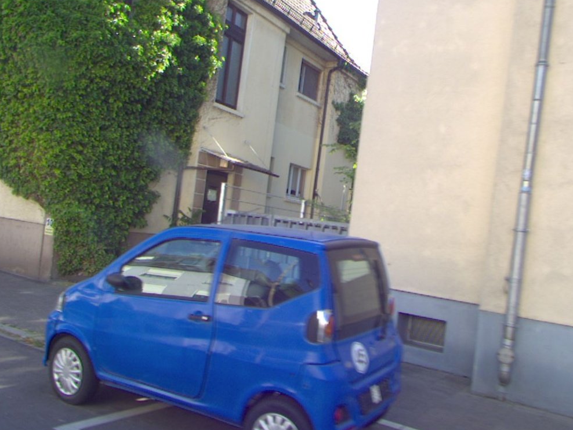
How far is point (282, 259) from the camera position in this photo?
3707mm

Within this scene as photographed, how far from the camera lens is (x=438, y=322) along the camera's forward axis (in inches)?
286

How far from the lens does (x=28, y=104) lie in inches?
412

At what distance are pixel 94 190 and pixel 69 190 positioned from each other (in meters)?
0.51

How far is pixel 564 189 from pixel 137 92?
834 centimetres

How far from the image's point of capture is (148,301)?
13.5 feet

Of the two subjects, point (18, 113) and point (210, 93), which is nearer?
point (18, 113)

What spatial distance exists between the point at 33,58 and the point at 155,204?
155 inches

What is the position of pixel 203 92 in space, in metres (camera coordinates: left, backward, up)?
(1.89, -13.17, 2.67)

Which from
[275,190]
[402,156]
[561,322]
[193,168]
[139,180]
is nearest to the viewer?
[561,322]

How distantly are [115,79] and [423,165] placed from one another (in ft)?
20.8

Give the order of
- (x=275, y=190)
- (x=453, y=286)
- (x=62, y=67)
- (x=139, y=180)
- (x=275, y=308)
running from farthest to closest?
1. (x=275, y=190)
2. (x=139, y=180)
3. (x=62, y=67)
4. (x=453, y=286)
5. (x=275, y=308)

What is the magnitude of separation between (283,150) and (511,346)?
11823 mm

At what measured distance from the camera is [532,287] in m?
5.89

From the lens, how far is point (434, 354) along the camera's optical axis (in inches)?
274

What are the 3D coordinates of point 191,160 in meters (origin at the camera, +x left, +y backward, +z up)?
(2.19, -13.27, 1.20)

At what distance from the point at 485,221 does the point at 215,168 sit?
8.16m

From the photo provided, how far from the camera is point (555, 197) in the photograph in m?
5.85

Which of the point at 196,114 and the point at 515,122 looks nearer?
the point at 515,122

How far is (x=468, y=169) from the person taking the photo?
22.9 ft

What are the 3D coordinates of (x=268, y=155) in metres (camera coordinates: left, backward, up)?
(0.49, -15.60, 1.56)

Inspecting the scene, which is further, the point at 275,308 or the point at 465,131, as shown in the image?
the point at 465,131

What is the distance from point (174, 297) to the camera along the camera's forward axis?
13.6 ft
